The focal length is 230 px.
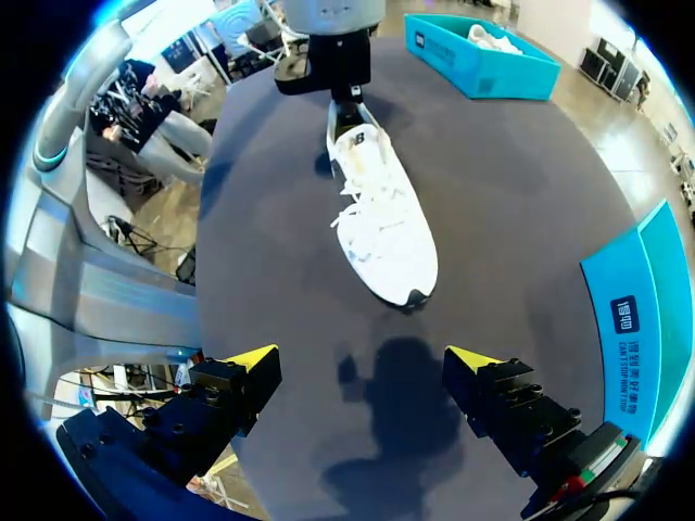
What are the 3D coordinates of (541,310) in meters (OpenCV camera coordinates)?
(0.251, 0.062, 0.245)

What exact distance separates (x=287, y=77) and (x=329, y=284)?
0.275 m

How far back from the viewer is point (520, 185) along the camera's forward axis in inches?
11.77

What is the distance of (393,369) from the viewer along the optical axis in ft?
0.853

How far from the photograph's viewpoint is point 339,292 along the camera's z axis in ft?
0.975

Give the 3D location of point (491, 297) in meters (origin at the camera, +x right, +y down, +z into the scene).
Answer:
(0.168, 0.041, 0.264)

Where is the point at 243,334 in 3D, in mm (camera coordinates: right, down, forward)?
(-180, 103, 300)

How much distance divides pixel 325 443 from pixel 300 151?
486 millimetres

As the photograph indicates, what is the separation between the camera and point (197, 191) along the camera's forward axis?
1494 mm

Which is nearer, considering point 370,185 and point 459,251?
point 370,185

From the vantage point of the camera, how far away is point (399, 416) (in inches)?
9.50

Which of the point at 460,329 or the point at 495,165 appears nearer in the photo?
the point at 460,329

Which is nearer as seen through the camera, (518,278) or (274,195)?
(518,278)

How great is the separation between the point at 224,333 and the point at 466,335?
0.355m

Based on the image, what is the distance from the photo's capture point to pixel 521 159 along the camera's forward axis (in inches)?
12.27

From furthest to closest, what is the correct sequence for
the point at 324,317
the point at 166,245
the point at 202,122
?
the point at 202,122 > the point at 166,245 > the point at 324,317

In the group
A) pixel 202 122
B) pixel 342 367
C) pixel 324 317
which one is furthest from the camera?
pixel 202 122

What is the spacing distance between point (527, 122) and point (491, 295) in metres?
0.421

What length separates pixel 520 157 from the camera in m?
0.313

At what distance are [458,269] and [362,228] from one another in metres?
0.138

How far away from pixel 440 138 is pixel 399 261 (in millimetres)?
266

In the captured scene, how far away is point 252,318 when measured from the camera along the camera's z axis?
1.002 feet

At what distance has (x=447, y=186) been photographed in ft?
1.038
